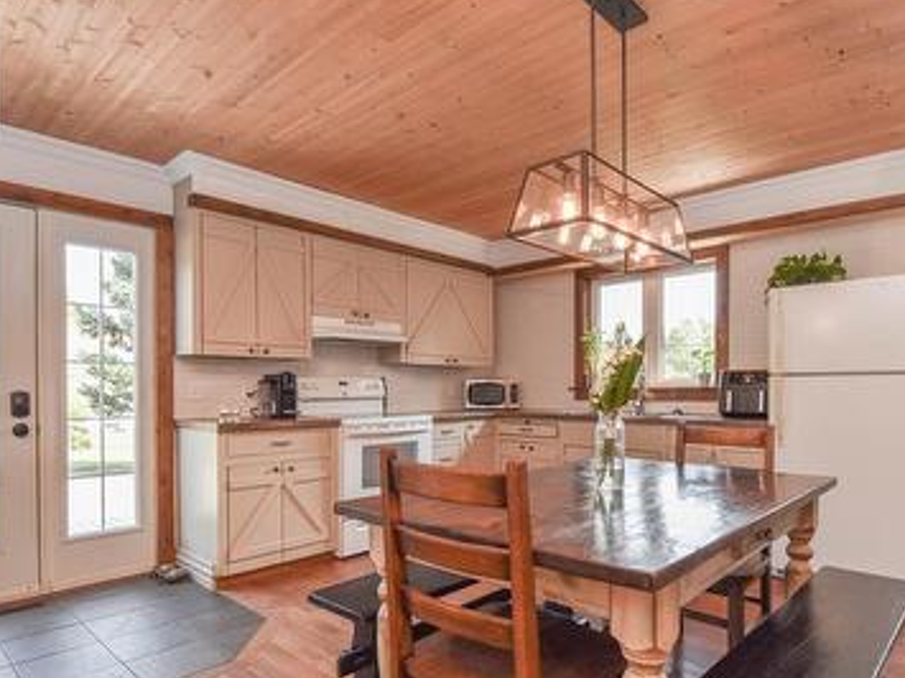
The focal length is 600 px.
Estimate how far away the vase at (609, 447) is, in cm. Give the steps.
Opposite edges: (610, 413), (607, 491)
Real span ≈ 27.8 cm
Span in pixels = √((610 - 607)² + (491 - 413)²) = 78 px
Distance = focal length × real span / span in pixels = 600 × 27.8 / 78 = 213.8 cm
